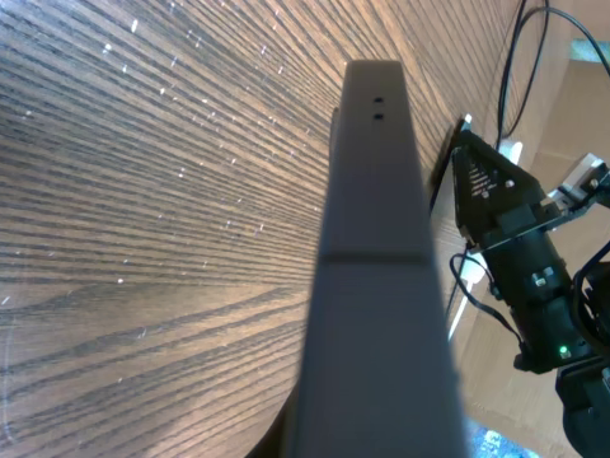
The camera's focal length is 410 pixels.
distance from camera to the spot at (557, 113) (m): 0.854
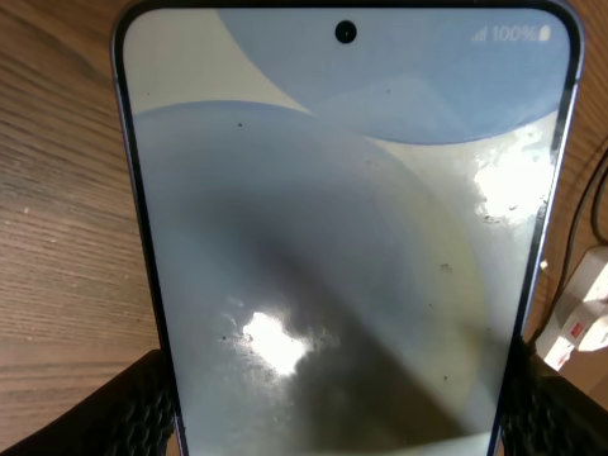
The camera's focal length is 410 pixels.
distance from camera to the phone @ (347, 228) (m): 0.077
